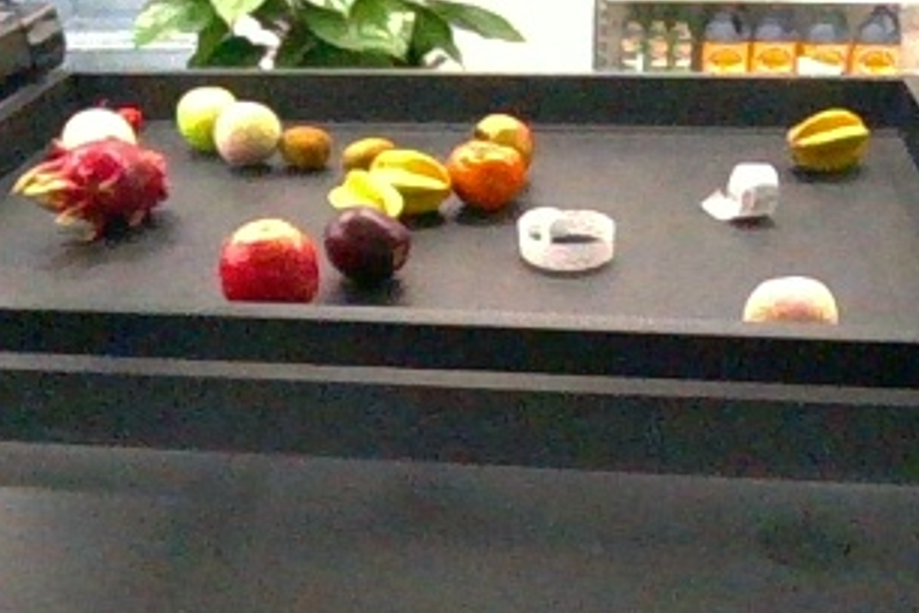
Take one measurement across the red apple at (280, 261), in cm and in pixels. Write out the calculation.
Physical size ≈ 8.6 cm
Endpoints: (220, 261), (316, 261)
Size in the image = 316 - 220 = 96 px
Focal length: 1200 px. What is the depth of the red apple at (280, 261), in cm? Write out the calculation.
Depth = focal length × physical size / size in the image = 1200 × 8.6 / 96 = 107.5 cm
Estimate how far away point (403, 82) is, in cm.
160.0
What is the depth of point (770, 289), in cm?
104.5
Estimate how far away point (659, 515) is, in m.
0.850
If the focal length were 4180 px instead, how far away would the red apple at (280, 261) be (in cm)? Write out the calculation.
Depth = focal length × physical size / size in the image = 4180 × 8.6 / 96 = 374.5 cm
